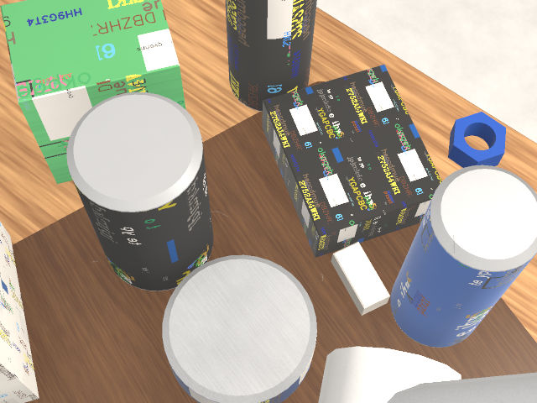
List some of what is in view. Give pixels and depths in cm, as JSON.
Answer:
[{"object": "can", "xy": [239, 332], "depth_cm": 45.9}, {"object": "box", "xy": [350, 159], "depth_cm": 50.5}]

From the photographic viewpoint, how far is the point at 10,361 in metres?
0.43

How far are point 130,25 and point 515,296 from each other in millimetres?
275

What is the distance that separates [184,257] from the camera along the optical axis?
468mm

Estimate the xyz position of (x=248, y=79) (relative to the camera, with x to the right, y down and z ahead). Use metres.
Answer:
(-0.012, -0.076, 0.524)

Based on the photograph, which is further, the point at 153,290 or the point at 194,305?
the point at 153,290

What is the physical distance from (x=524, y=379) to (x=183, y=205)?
201mm

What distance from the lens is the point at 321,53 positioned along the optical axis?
1.901 feet

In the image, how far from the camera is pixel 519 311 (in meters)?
0.50

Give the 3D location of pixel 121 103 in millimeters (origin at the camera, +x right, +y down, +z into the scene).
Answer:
(-73, -48, 417)

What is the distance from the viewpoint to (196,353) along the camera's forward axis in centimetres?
45.3

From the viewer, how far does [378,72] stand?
0.53m

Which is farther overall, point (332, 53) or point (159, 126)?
point (332, 53)

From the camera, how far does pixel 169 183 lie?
399 mm

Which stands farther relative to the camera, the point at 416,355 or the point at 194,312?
the point at 194,312

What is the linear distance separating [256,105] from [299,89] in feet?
0.10

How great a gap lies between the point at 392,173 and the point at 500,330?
112 mm

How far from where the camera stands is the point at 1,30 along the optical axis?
1.915 feet
